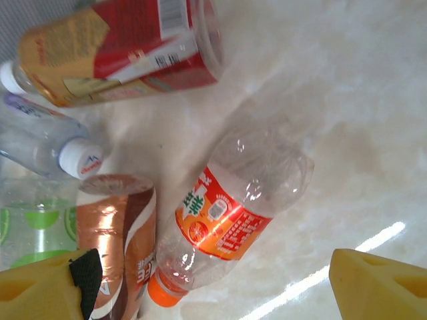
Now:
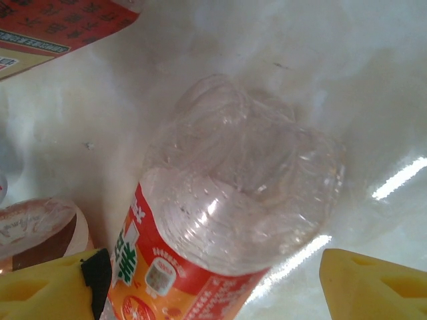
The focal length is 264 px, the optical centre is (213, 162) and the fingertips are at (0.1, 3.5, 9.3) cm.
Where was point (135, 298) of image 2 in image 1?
[199, 222]
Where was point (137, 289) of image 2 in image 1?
[202, 217]
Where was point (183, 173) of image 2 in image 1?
[235, 163]
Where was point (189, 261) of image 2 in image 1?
[235, 201]
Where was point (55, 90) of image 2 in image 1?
[149, 110]
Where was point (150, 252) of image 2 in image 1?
[214, 197]
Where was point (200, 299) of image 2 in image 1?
[234, 225]
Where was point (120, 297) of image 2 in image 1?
[188, 223]
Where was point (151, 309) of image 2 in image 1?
[208, 228]
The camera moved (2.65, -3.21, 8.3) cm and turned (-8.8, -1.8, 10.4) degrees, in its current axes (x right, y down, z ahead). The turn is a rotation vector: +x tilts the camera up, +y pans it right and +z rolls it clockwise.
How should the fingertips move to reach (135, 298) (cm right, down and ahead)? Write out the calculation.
In image 1: (199, 222)
Lens distortion: small
Corrected for the turn = (199, 222) rotated by (8.8, 1.8, -10.4) degrees = (215, 181)
Shift in y = 181 - 298 = -117 px
Pixels from centre = 181 - 162 = 19 px
Depth = (focal length · move down - pixels from centre · move ahead) / shift = (264 · (-3.21) - 19 · 8.3) / (-117) = (-847.44 - 157.7) / (-117) = -1005.14 / (-117) = 8.6 cm
Right of the camera = (x - centre x) · depth / focal length = (135 - 213) · 8.6 / 264 = -2.5 cm
Down from the camera = (y - centre y) · depth / focal length = (298 - 162) · 8.6 / 264 = 4.4 cm
From the fingertips = (right, down, depth) - fingertips = (-2.5, 4.4, 8.6) - (0.1, 3.5, 9.3) = (-2.6, 0.9, -0.7) cm
Between the fingers? maybe
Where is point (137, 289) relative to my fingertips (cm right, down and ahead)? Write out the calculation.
In image 1: (202, 217)
Lens distortion: small
Corrected for the turn = (202, 217) rotated by (8.8, 1.8, -10.4) degrees = (217, 176)
Shift in y = 176 - 289 = -113 px
Pixels from centre = 176 - 162 = 14 px
Depth = (focal length · move down - pixels from centre · move ahead) / shift = (264 · (-3.21) - 14 · 8.3) / (-113) = (-847.44 - 116.2) / (-113) = -963.64 / (-113) = 8.5 cm
Right of the camera = (x - centre x) · depth / focal length = (137 - 213) · 8.5 / 264 = -2.4 cm
Down from the camera = (y - centre y) · depth / focal length = (289 - 162) · 8.5 / 264 = 4.1 cm
From the fingertips = (right, down, depth) - fingertips = (-2.4, 4.1, 8.5) - (0.1, 3.5, 9.3) = (-2.5, 0.6, -0.8) cm
Between the fingers? maybe
